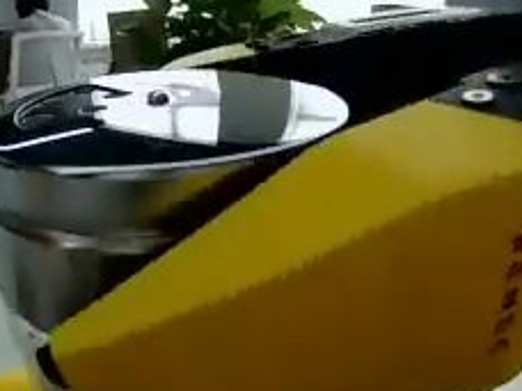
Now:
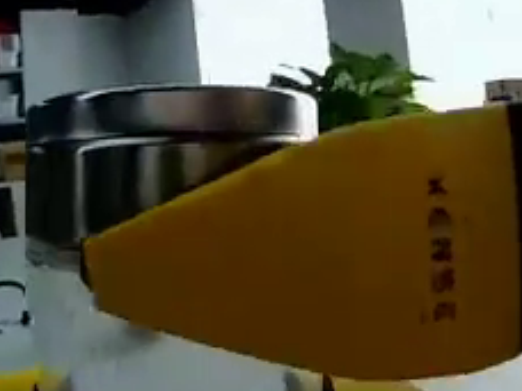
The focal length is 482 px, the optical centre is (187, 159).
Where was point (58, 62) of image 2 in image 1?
out of view
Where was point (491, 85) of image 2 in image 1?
[378, 7]
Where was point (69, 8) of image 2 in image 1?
out of view
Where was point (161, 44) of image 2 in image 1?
out of view
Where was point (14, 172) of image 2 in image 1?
out of view
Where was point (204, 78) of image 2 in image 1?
out of view
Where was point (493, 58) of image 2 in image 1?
out of view
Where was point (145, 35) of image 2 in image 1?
out of view
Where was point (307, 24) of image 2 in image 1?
out of view
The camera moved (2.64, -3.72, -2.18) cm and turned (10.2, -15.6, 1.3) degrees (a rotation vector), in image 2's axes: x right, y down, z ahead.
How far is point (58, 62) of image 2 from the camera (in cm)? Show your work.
In image 1: out of view, so can't triangulate
Depth by eye: about 509.9 cm
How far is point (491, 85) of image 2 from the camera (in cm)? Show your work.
In image 1: (378, 7)
Lens distortion: too large to triangulate
Depth by eye: about 147.2 cm
